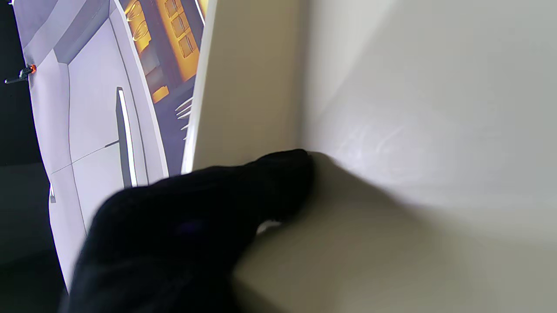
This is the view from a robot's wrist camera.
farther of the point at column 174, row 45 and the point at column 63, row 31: the point at column 63, row 31
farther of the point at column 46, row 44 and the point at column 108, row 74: the point at column 46, row 44
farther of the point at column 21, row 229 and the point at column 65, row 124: the point at column 21, row 229
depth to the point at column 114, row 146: 60 cm
